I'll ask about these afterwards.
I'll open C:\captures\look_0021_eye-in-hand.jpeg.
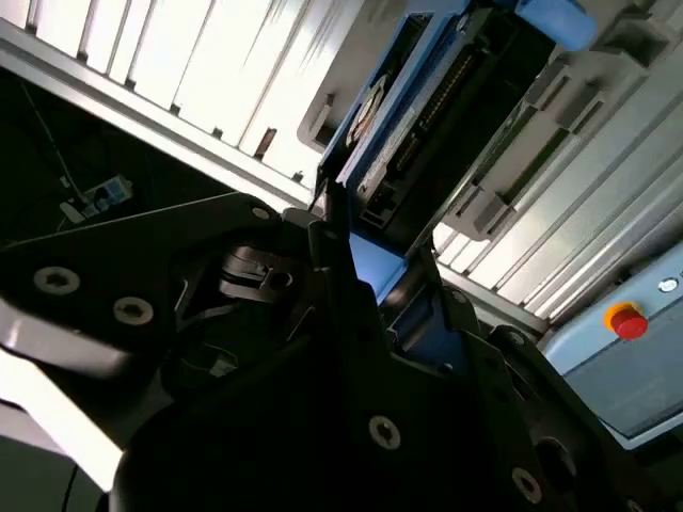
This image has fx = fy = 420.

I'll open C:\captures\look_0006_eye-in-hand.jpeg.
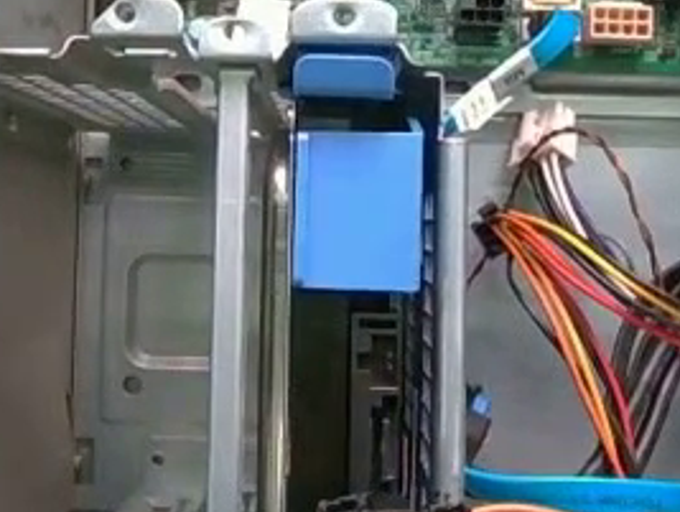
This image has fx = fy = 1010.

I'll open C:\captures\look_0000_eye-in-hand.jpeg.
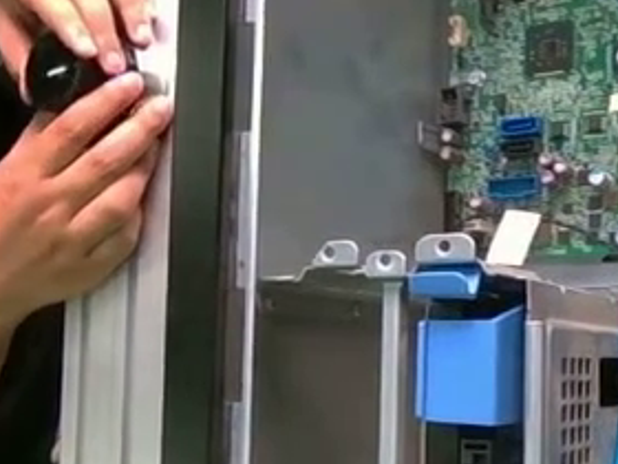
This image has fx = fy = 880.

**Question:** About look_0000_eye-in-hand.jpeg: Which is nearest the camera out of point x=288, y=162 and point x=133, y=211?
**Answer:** Point x=288, y=162.

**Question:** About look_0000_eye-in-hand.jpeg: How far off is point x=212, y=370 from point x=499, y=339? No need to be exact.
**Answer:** 81 millimeters.

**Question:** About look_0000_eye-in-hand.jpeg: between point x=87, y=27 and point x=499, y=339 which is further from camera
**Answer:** Point x=87, y=27.

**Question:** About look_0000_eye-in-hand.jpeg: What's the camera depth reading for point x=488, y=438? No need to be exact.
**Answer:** 215 millimeters.

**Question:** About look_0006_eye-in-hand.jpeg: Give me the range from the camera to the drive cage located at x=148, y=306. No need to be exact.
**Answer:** 323 millimeters.

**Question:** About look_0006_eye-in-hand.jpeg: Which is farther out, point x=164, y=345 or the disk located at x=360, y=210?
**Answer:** Point x=164, y=345.

